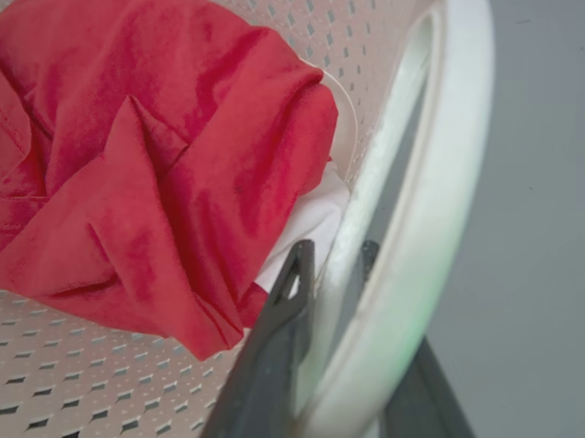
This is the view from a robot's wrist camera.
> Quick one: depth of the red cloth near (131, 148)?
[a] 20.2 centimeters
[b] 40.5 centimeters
a
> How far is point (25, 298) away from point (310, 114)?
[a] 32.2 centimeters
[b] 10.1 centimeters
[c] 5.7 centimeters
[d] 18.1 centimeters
d
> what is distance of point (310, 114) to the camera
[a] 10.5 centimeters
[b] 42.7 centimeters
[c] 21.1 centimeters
c
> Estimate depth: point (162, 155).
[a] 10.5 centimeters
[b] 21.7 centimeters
b
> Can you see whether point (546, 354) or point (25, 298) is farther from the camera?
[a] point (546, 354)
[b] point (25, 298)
a
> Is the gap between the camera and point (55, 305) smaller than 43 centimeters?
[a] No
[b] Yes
b
